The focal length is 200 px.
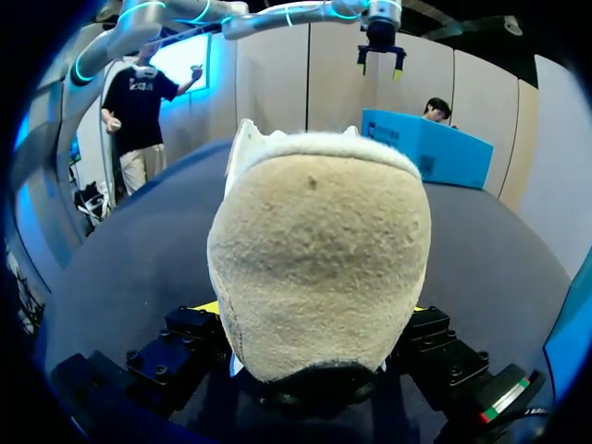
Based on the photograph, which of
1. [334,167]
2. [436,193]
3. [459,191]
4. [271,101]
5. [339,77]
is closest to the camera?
[334,167]

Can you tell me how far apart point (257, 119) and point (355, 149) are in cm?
191.9

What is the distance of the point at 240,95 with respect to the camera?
4.835 ft

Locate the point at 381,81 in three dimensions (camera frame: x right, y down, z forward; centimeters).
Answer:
(69.3, -138.2, 137.0)

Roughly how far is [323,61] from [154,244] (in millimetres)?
1753

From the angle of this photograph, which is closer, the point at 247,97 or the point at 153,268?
the point at 153,268

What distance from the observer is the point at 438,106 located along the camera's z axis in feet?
3.715

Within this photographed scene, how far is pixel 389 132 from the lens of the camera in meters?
0.433

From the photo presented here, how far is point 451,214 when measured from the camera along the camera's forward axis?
0.265 meters

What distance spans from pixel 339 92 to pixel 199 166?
150.8 cm

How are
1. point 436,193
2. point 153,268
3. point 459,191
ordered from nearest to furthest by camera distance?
point 153,268
point 436,193
point 459,191

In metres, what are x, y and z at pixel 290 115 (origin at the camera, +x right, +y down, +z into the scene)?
(-0.156, -1.001, 1.526)

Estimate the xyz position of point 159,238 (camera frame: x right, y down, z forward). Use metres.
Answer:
(-0.189, 0.014, 0.194)

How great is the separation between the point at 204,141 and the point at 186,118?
1.100 feet

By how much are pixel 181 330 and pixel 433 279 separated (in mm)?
199

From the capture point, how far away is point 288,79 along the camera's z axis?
51.59 inches

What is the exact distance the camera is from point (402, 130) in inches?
14.71

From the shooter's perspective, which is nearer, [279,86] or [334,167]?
[334,167]

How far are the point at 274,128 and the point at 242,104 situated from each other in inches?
16.34

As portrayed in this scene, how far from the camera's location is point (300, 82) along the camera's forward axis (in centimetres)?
132.0

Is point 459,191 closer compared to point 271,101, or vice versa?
point 459,191

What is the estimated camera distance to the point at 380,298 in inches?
1.95

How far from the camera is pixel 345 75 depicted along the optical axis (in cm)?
129.7
